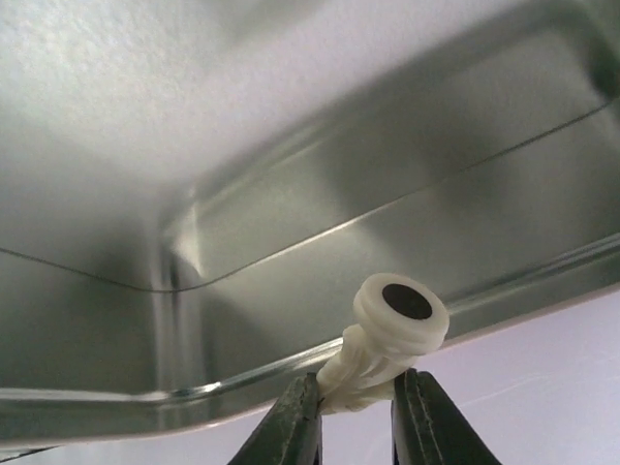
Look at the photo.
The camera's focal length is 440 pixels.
Pixel (259, 199) lies at roughly 140 mm from the camera.
Relative to pixel (443, 404), pixel (530, 123) is further back by 54 mm.
The depth of pixel (35, 36) is 83 mm.
Pixel (491, 233) lies at roughly 128 mm from the camera.
The distance from pixel (35, 36) to pixel (452, 176) is 111 mm.
The distance separating pixel (538, 423) and pixel (530, 123) is roughly 268 mm.
